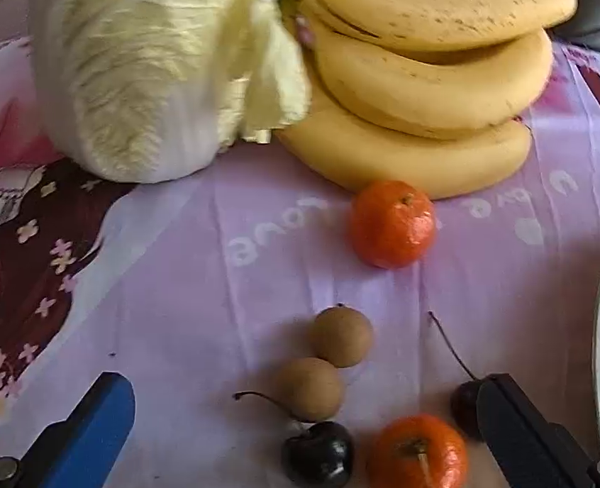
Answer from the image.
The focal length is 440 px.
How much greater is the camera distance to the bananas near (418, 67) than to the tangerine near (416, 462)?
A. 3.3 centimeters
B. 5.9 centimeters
B.

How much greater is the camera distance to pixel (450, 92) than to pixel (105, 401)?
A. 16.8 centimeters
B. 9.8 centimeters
B.

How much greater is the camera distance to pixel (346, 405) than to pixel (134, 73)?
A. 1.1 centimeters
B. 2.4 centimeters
B.

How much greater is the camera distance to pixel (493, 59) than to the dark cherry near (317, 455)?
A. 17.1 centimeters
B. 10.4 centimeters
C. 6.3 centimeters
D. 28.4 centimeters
C.

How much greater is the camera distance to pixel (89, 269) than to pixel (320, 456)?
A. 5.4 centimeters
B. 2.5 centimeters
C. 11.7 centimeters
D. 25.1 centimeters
A.

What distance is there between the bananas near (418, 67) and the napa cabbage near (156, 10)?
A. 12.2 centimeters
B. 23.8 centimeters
A.

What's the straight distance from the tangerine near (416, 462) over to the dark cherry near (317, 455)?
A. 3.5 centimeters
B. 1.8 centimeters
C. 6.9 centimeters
A.

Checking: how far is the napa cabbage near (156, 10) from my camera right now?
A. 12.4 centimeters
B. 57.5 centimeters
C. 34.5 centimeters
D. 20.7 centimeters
A.

